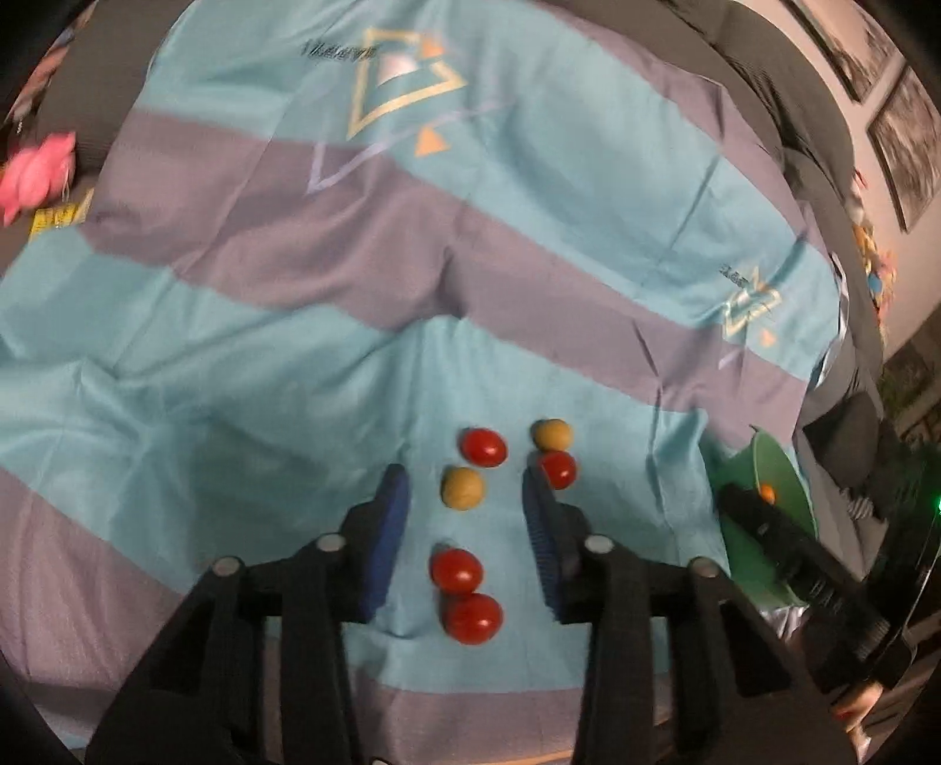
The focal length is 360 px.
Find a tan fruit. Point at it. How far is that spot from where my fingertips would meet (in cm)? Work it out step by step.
Where the fingertips would meet: at (470, 479), depth ~ 13.1 cm
Tan fruit: at (462, 486), depth ~ 19.9 cm
Forward = object depth - fingertip depth = 19.9 - 13.1 = 6.8 cm
Right of the fingertips ~ -0.5 cm
Down from the fingertips ~ 2.3 cm
Straight-line distance = sqrt(forward**2 + right**2 + down**2) = sqrt(6.8**2 + (-0.5)**2 + 2.3**2) = 7.2 cm
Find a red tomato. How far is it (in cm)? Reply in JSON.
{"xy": [557, 469], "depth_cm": 23.5}
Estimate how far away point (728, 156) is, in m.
0.296
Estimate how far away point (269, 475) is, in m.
0.171
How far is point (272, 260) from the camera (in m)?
0.239
